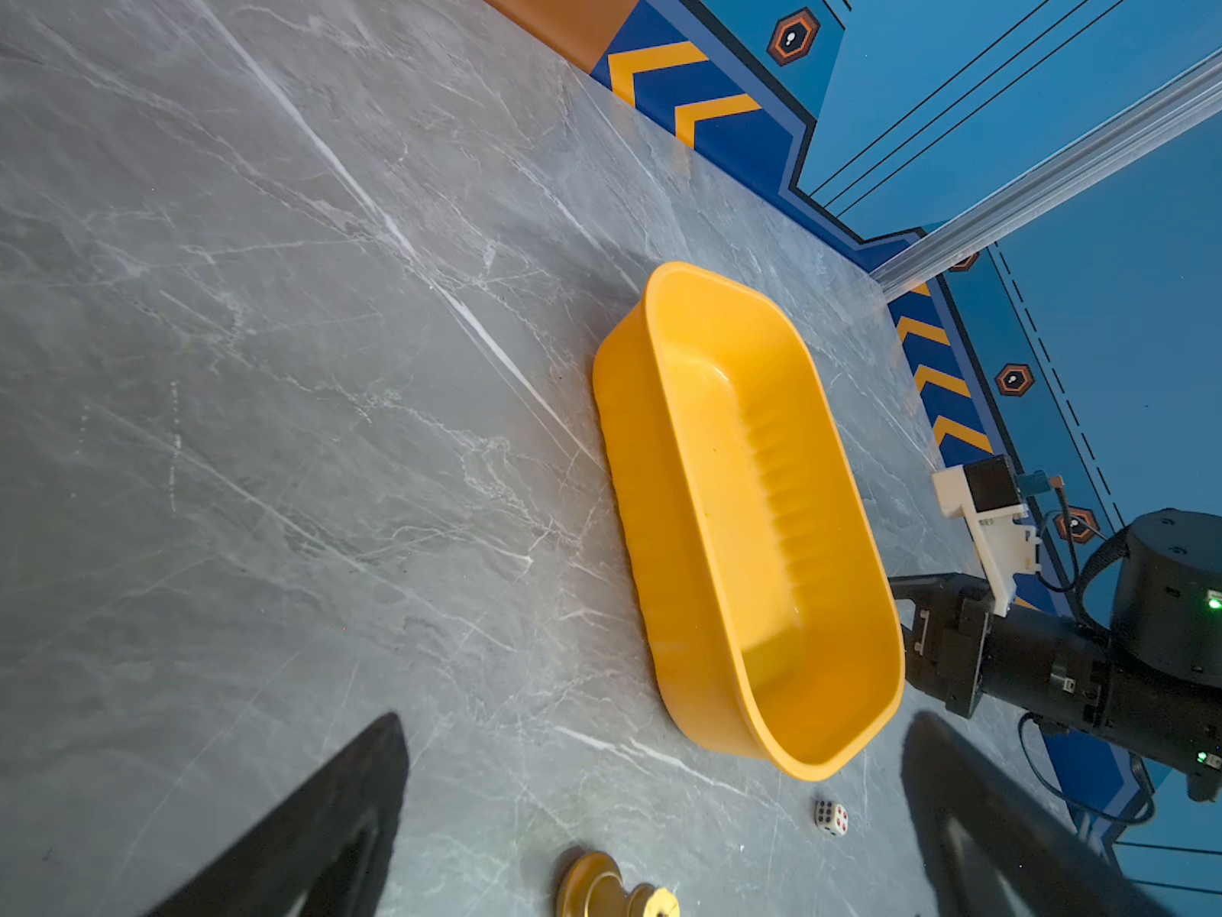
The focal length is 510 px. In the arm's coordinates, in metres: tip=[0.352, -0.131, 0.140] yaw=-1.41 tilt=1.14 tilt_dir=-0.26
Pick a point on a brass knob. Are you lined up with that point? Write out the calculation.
Brass knob: pixel (593, 880)
Where the gripper would land if lowered straight down: (407, 757)
Offset right in the picture ≈ 0.074 m
Offset up in the picture ≈ -0.038 m
Picture right, in the arm's axes = (cos(yaw), sin(yaw)) = (cos(-1.41), sin(-1.41)) = (0.160, -0.987)
Picture up, in the arm's axes = (-sin(yaw), cos(yaw)) = (0.987, 0.160)
Move = offset right × picture right + offset up × picture up = 0.074 × (0.160, -0.987) + (-0.038) × (0.987, 0.160) = (-0.026, -0.079) m
Target = tip + move = (0.352, -0.131) + (-0.026, -0.079) = (0.326, -0.210) m
Distance to move = √((-0.026)² + (-0.079)²) = 0.083 m
Lined up (within 0.02 m)? 0.083 ≥ 0.02, so no
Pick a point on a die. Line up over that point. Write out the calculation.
Die: pixel (827, 810)
Where the gripper would land if lowered straight down: (407, 757)
Offset right in the picture ≈ 0.248 m
Offset up in the picture ≈ -0.026 m
Picture right, in the arm's axes = (cos(yaw), sin(yaw)) = (cos(-1.41), sin(-1.41)) = (0.160, -0.987)
Picture up, in the arm's axes = (-sin(yaw), cos(yaw)) = (0.987, 0.160)
Move = offset right × picture right + offset up × picture up = 0.248 × (0.160, -0.987) + (-0.026) × (0.987, 0.160) = (0.014, -0.249) m
Target = tip + move = (0.352, -0.131) + (0.014, -0.249) = (0.366, -0.380) m
Distance to move = √(0.014² + (-0.249)²) = 0.249 m
Lined up already (within 0.02 m)? 0.249 ≥ 0.02, so no
